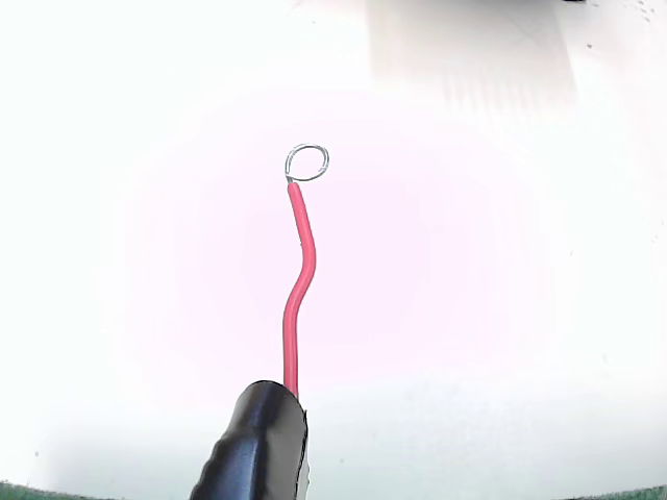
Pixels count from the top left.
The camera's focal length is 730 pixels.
Is the surface at (x=565, y=234) out past 0.5 m from the camera?

no

does the surface at (x=592, y=430) exceed 0.1 m in distance from the camera

yes

What's the depth to the surface at (x=391, y=328)? [m] Reply in plain English.

0.246 m, roughly.

What's the distance from my viewpoint to the surface at (x=134, y=238)? [m] Reply in plain English.

Close to 0.262 m.

